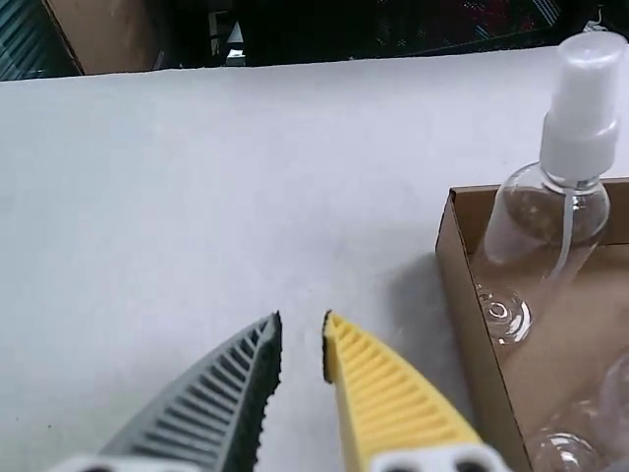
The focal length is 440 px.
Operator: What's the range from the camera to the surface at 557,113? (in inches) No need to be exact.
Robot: 6 inches
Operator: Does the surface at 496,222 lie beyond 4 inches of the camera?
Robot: Yes
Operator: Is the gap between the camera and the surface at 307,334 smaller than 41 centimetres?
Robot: Yes
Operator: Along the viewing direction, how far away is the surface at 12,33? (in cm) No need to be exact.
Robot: 94 centimetres
